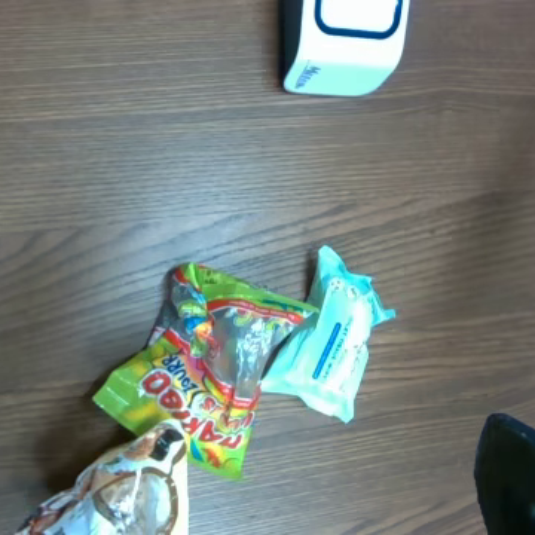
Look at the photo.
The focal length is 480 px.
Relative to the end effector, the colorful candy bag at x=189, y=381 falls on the left.
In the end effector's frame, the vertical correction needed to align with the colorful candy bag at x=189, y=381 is 6.5 inches down.
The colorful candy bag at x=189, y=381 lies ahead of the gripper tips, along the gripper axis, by 8.7 inches.
